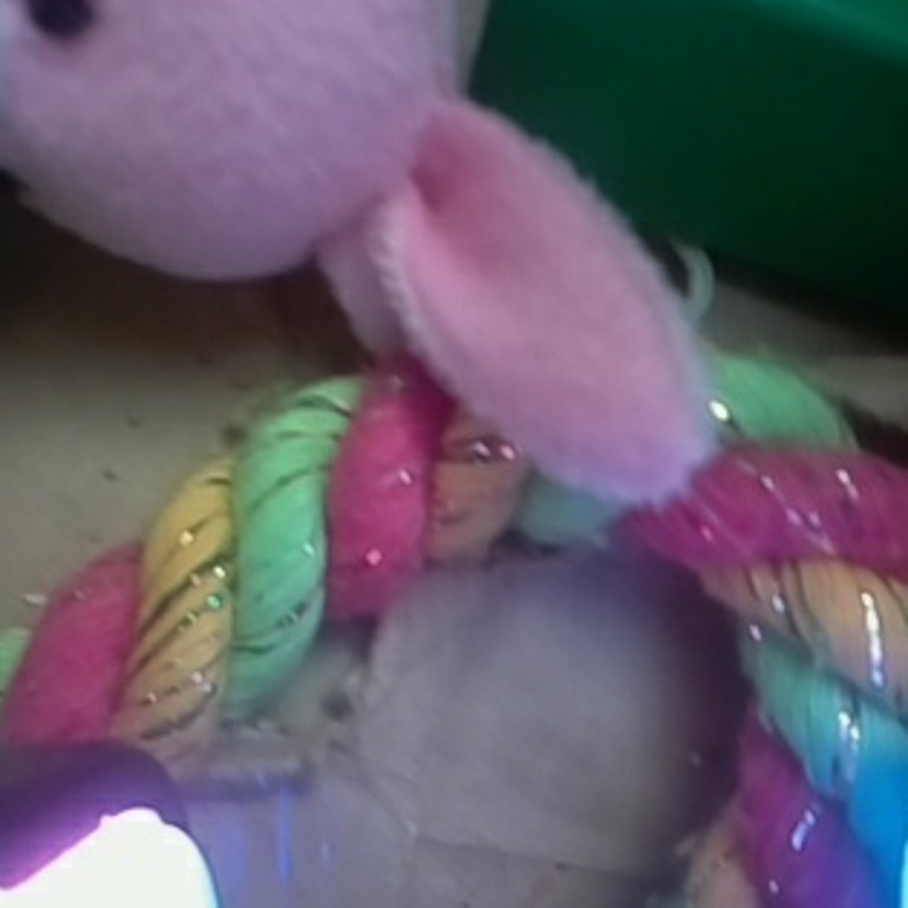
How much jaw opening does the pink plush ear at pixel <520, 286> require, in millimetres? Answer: That'd be about 15 mm.
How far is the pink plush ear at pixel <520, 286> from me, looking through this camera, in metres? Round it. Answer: Looks like 0.06 m.
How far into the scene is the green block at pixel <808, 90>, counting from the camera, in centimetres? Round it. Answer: Somewhere near 7 cm.
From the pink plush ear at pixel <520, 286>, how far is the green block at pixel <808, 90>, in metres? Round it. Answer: About 0.03 m apart.
